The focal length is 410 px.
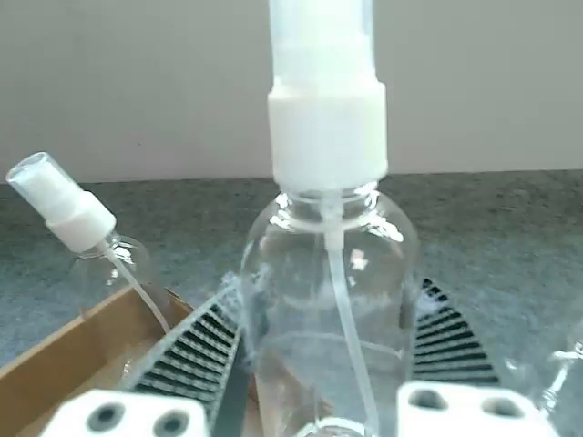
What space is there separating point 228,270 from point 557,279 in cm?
24.0

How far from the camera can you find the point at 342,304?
0.302 feet

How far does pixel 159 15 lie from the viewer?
1.086ft

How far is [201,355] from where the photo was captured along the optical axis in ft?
0.313

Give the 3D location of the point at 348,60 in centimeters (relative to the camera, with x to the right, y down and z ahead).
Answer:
(1.0, -2.8, 7.4)

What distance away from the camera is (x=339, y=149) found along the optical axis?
0.078m

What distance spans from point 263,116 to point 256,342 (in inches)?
11.78

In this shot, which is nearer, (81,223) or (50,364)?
(81,223)

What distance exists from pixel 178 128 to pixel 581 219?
1.181 feet

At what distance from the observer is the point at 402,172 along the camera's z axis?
1.302 feet

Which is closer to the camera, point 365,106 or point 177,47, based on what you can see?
point 365,106

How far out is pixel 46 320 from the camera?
0.990 feet

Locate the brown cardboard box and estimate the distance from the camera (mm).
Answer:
(64, 364), 227 mm

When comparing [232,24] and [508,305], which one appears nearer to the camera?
[508,305]

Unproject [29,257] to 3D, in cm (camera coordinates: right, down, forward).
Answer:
(-23.2, 3.5, 36.8)

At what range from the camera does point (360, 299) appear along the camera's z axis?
0.302 ft

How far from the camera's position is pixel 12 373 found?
208 mm

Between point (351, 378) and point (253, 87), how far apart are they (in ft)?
1.003
